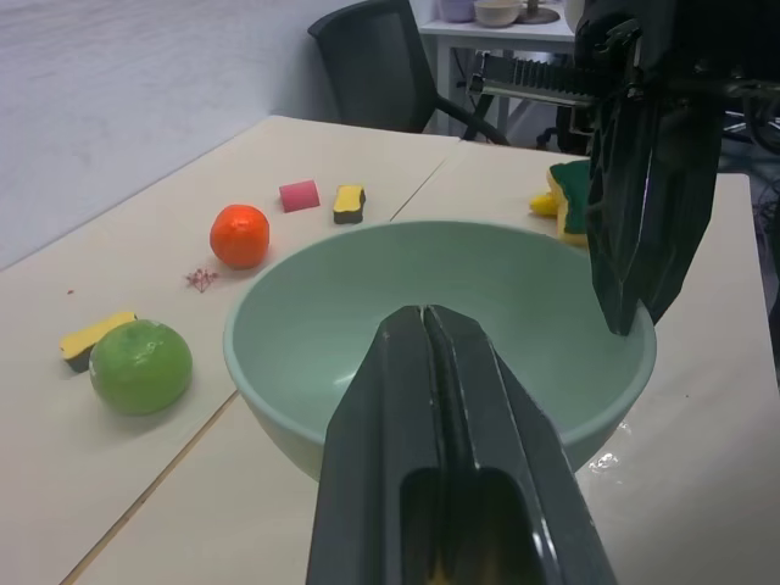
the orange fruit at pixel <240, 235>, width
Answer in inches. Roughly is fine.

2 inches.

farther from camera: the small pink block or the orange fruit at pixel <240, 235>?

The small pink block.

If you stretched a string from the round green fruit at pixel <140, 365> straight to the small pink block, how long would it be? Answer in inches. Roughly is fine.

14 inches.

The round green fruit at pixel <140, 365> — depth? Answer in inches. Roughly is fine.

13 inches.

